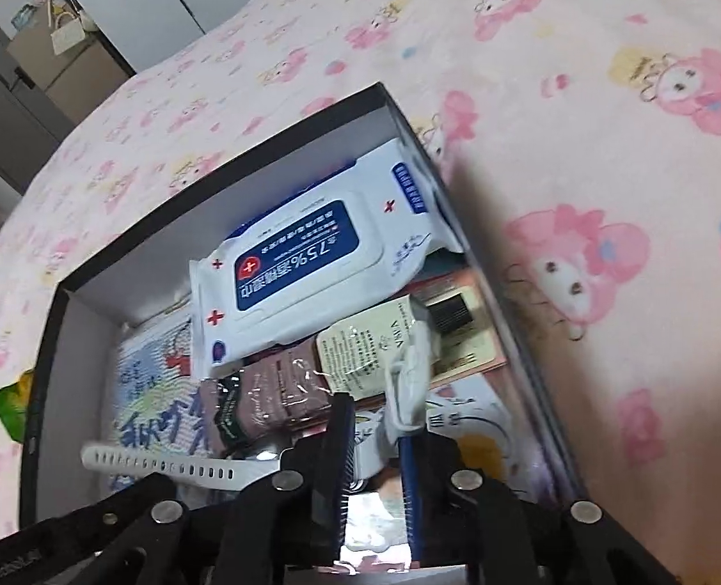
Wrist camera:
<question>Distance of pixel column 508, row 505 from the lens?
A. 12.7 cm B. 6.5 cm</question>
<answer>B</answer>
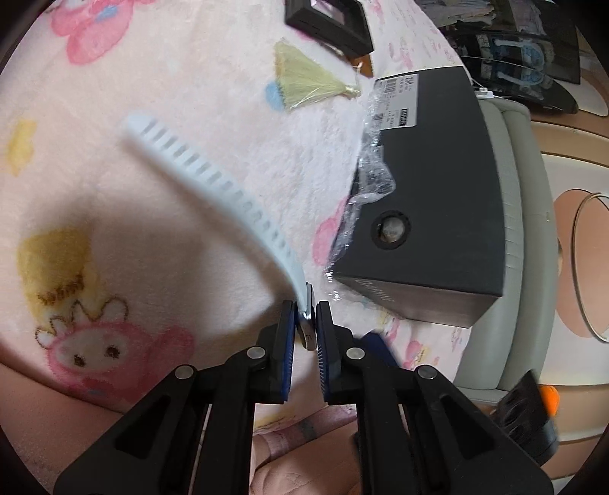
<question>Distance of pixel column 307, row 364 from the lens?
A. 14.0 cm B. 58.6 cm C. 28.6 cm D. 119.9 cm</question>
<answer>A</answer>
